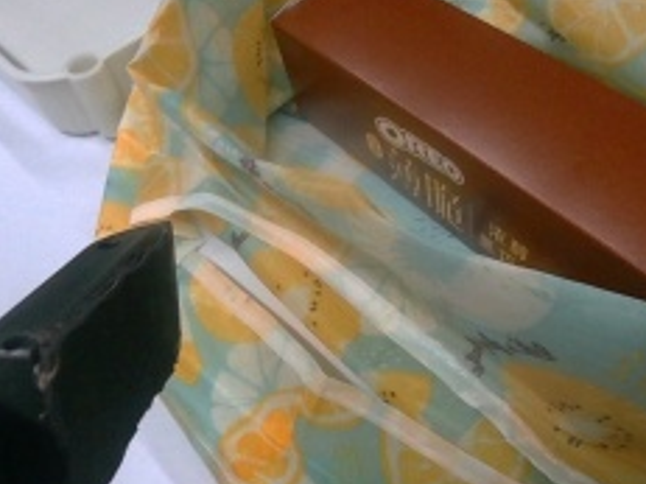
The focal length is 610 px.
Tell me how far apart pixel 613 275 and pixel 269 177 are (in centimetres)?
9.5

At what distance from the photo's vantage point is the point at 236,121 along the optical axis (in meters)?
0.226

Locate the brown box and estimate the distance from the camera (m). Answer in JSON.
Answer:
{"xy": [555, 146], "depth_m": 0.175}

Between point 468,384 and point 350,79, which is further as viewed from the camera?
point 350,79

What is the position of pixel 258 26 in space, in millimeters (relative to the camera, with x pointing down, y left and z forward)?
(-81, 24, 229)

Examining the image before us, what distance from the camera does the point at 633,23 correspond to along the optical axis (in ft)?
0.644

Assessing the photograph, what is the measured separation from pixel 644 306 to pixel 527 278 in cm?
2.1

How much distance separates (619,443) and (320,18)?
0.172 metres

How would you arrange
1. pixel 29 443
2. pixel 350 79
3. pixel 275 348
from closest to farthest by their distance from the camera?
pixel 29 443, pixel 275 348, pixel 350 79

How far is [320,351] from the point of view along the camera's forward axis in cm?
18.6

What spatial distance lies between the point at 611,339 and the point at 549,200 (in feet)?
0.215

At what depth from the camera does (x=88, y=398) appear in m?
0.073

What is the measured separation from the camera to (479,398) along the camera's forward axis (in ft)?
0.529

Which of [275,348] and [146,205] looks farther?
[146,205]

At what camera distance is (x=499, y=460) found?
0.157m

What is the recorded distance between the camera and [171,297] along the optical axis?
3.73 inches

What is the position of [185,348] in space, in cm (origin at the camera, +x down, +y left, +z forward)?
(3.5, 4.4, 20.3)

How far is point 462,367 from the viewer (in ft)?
0.543
